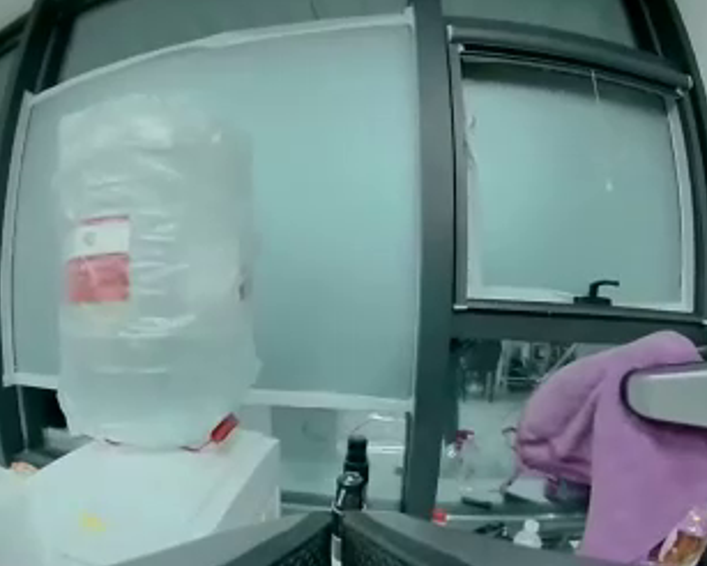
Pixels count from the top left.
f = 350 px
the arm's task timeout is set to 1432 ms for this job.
If you measured straight from the spot at pixel <530, 366> to the spot at pixel <284, 263> with a ruler, what would you get?
31.9 in
How far do you reckon the spot at <157, 277> is from the spot at pixel <316, 500>?
37.6 in
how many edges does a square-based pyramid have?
eight edges
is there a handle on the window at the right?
yes, a black one
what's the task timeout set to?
the task timeout is set to 1432 ms.
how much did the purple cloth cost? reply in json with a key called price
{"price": "can't tell from the photo"}
Which is the closer of the two, the spot at <157, 277> or the spot at pixel <284, 263>?
The spot at <157, 277>
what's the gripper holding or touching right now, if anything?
it doesn't look like the gripper is holding anything.
The spot at pixel <201, 79> or the spot at pixel <111, 288>: which one is farther away from the camera?
The spot at pixel <201, 79>
